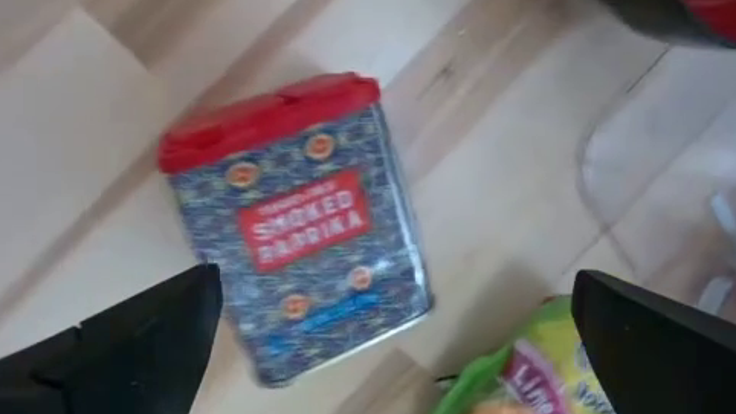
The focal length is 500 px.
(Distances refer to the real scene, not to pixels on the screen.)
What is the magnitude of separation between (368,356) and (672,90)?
0.190m

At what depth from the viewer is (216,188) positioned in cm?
13.4

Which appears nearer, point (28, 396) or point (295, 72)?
point (28, 396)

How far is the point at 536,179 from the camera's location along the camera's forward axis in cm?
22.6

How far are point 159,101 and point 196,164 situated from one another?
47 mm

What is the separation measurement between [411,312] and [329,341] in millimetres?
28

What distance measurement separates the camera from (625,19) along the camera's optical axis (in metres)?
0.180

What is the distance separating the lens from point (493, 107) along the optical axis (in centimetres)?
20.8

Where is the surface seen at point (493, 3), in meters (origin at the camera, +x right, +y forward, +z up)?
(0.049, 0.195, 0.080)

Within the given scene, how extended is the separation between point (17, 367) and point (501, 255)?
0.200 metres

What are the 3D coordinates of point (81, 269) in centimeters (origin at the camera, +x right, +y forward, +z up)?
(-10.0, 16.9, -2.2)

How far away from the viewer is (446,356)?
9.33 inches

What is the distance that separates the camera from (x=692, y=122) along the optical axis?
0.249 metres

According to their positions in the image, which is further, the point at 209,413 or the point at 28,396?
the point at 209,413

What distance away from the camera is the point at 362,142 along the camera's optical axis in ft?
0.476

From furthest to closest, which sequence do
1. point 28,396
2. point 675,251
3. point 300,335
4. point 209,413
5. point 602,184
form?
point 675,251 → point 602,184 → point 209,413 → point 300,335 → point 28,396

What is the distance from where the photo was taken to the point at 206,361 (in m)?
0.098
